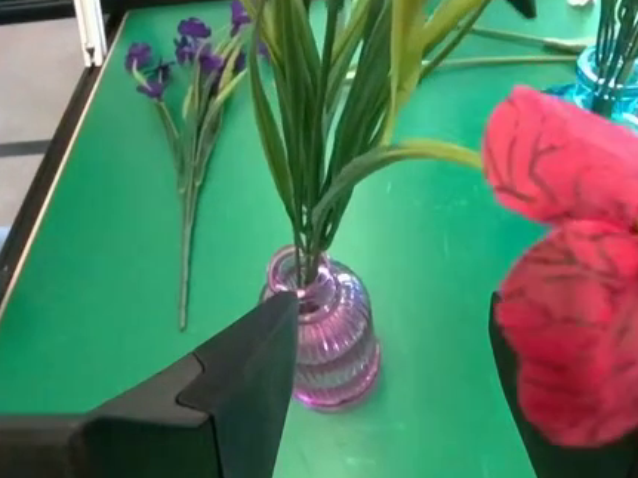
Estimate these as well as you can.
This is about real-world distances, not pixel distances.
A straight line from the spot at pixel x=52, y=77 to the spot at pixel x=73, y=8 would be 167 centimeters long.
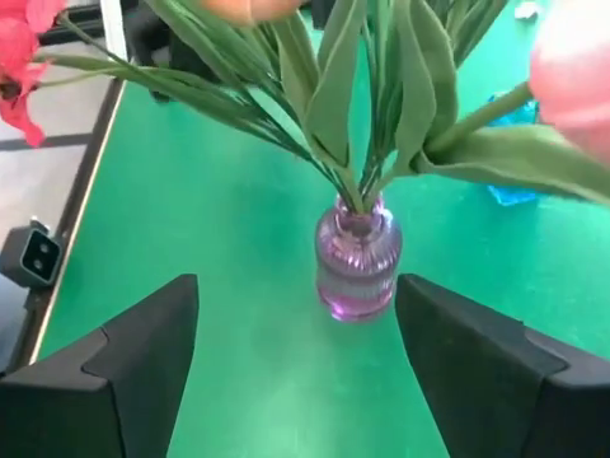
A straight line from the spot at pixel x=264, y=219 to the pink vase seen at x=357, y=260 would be 16 centimeters long.
